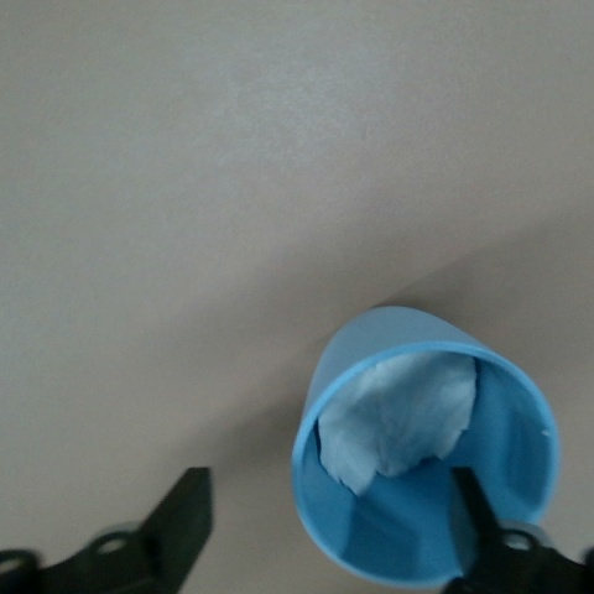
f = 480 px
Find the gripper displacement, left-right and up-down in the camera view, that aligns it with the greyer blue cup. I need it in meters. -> right 0.020 m, then down 0.020 m
